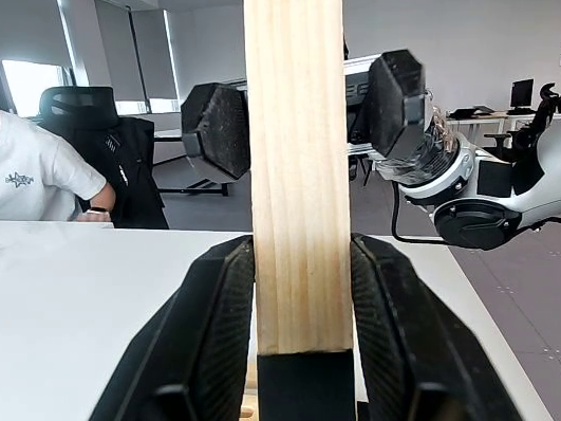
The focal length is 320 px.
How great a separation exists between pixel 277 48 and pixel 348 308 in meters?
0.078

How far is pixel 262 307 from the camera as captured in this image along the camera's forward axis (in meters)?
0.093

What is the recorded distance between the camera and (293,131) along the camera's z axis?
0.303 ft

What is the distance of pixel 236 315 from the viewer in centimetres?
7.3

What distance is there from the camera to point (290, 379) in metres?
0.088

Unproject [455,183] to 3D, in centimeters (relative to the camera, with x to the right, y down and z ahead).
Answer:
(15.5, -2.4, 28.0)

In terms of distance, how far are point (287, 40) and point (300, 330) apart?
84 mm

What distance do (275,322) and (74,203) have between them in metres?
1.187

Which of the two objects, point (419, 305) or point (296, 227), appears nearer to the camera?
point (419, 305)

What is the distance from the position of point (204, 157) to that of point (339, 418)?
87 mm

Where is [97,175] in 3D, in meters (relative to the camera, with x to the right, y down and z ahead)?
(-0.593, -0.114, 1.069)

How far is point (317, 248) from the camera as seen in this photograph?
0.091 m

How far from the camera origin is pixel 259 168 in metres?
0.094

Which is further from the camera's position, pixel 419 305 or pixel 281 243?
pixel 281 243

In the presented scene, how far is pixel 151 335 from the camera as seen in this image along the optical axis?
0.059m

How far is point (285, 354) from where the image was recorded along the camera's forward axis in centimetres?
9.0

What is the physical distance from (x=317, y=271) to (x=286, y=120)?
0.044m

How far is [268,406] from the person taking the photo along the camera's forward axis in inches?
3.44

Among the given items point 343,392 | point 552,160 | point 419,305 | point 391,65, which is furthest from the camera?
point 552,160

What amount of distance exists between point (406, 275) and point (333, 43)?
0.070 metres

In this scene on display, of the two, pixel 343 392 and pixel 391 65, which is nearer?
pixel 343 392

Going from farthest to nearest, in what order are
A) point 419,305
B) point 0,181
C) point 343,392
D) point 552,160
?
1. point 0,181
2. point 552,160
3. point 343,392
4. point 419,305

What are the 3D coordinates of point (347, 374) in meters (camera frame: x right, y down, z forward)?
(0.019, 0.047, 0.089)
